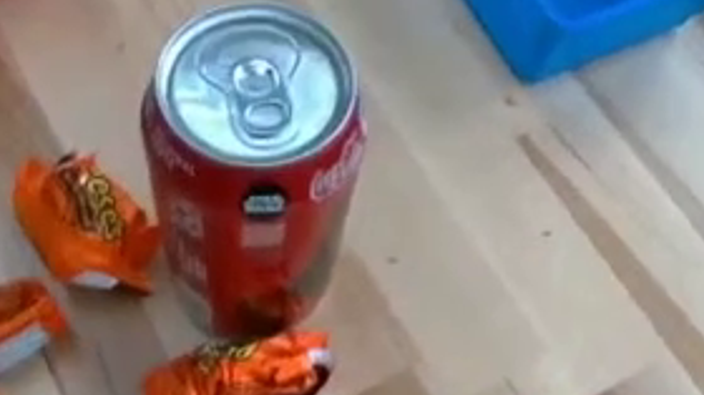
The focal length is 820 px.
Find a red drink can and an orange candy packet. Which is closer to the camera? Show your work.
Red drink can: at (250, 109), depth ~ 21.8 cm
Orange candy packet: at (91, 232), depth ~ 31.0 cm
Depths: 21.8 < 31.0
Closer: red drink can
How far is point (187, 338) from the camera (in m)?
0.324
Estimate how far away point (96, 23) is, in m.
0.380
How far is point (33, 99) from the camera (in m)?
0.364
